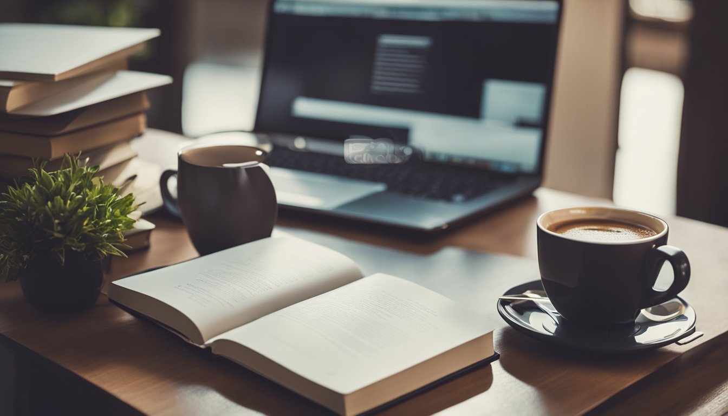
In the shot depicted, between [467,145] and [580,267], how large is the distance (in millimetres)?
518

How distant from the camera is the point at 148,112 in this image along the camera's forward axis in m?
3.36

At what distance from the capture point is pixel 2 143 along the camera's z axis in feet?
2.25

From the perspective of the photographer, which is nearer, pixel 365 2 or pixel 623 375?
pixel 623 375

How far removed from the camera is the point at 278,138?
117 cm

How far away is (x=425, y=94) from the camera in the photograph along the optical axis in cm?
106

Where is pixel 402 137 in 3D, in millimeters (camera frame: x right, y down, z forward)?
(64, -117, 1079)

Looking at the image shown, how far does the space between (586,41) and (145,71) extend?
2.37 meters

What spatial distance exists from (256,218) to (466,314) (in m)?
0.26

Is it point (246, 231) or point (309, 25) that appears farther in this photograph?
point (309, 25)

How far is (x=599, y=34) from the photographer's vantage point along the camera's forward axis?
210 centimetres

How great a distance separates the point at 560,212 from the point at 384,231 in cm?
27

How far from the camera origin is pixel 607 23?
2098mm

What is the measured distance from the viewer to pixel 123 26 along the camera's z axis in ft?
9.66

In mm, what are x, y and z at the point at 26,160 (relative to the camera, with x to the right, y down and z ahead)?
(-356, -51, 684)

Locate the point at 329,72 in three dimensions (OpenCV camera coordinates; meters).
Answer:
(-0.06, -0.24, 1.14)

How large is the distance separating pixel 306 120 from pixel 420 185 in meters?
0.33

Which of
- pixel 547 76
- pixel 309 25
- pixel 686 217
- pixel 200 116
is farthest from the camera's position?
pixel 200 116

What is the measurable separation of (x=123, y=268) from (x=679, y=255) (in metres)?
0.53

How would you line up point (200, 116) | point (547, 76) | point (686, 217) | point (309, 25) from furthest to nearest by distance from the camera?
point (200, 116) → point (686, 217) → point (309, 25) → point (547, 76)

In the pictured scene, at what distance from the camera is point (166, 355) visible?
0.51 metres

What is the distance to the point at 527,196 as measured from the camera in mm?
960

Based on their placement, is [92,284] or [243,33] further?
[243,33]
